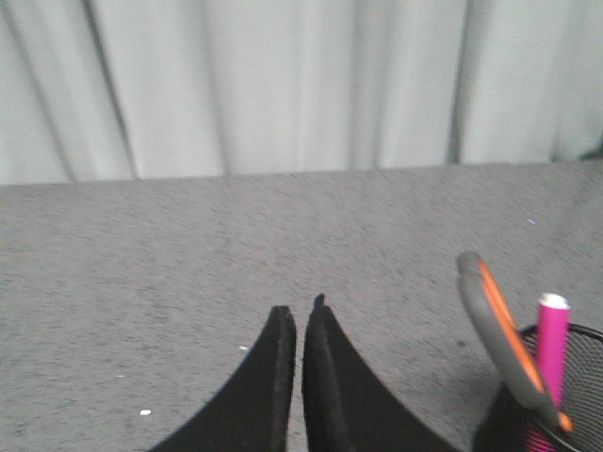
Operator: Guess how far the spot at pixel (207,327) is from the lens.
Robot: That's 0.385 meters.
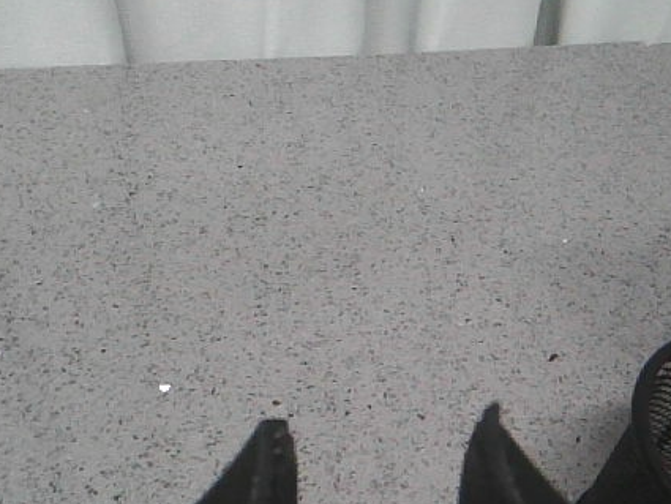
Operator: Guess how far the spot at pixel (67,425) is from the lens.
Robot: That's 0.324 meters.
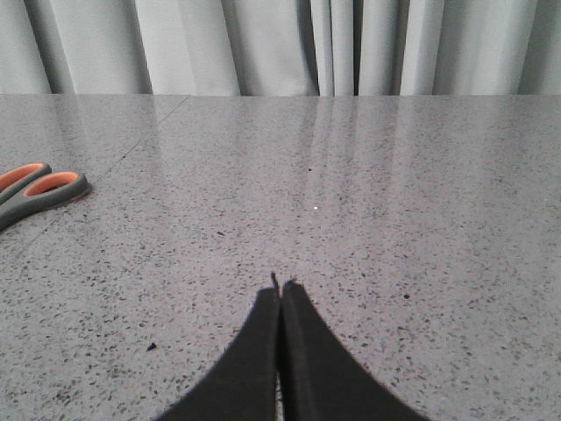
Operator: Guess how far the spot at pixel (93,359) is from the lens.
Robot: That's 0.201 meters.
